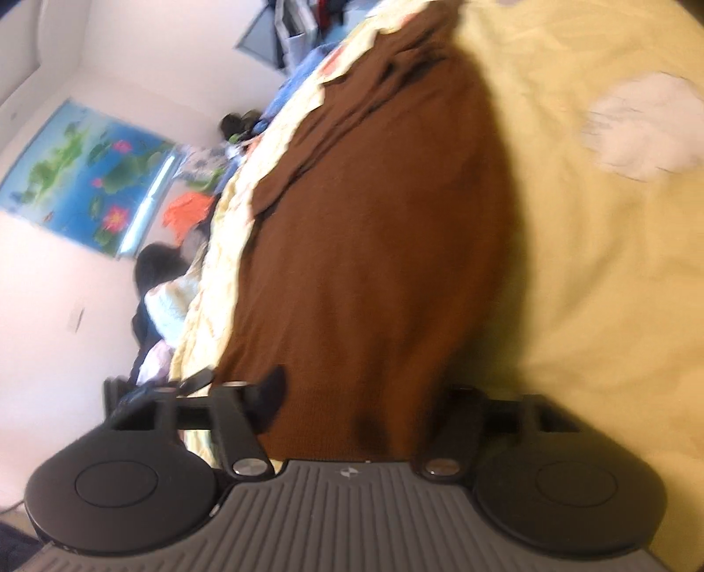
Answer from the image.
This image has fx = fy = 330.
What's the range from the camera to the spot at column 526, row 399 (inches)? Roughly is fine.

3 inches.

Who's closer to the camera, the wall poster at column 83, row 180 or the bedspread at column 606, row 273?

The bedspread.

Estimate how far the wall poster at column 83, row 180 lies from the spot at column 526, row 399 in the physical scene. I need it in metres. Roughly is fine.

3.00 metres.

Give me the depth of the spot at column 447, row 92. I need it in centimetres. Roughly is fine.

21 centimetres.

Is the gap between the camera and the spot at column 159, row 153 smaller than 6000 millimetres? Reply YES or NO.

YES.

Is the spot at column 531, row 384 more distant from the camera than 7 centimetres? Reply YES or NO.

YES.

